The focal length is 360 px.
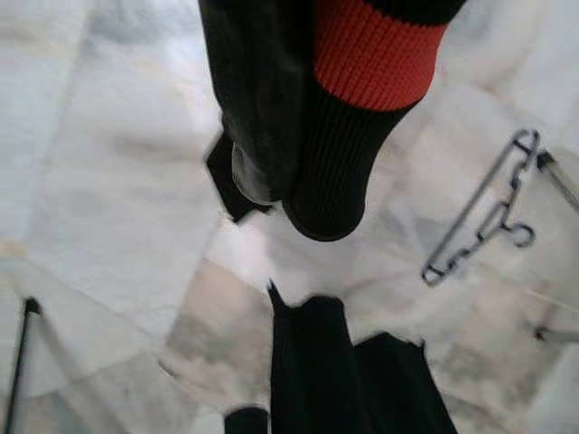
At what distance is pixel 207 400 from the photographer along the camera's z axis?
838mm

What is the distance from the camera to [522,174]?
713mm

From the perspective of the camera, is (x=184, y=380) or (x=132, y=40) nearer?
(x=132, y=40)

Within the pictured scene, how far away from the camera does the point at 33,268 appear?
2.233ft

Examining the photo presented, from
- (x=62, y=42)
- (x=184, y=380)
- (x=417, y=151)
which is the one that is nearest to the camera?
(x=62, y=42)

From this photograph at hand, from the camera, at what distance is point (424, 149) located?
0.680 m

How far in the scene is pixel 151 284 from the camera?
2.359ft

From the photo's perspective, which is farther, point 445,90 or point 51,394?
point 51,394

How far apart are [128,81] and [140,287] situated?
0.382 m

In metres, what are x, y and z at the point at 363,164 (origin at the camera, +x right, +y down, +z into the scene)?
(0.014, -0.011, 0.071)

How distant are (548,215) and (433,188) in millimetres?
271

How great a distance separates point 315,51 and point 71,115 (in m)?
0.667

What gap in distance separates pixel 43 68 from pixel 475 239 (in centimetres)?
84.4

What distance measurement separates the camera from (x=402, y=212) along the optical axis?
0.719 meters

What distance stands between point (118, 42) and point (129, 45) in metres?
0.016

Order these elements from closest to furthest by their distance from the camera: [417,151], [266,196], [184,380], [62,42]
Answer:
1. [266,196]
2. [62,42]
3. [417,151]
4. [184,380]

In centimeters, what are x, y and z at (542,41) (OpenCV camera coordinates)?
(44.7, -32.2, 64.4)

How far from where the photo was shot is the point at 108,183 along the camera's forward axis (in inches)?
25.40

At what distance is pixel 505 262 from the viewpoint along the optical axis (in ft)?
2.596

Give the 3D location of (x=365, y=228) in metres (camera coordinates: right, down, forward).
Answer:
(0.148, 0.011, 0.723)

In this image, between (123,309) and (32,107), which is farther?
(123,309)

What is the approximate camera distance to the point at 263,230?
70.3 centimetres

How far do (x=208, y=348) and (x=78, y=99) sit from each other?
0.540 m
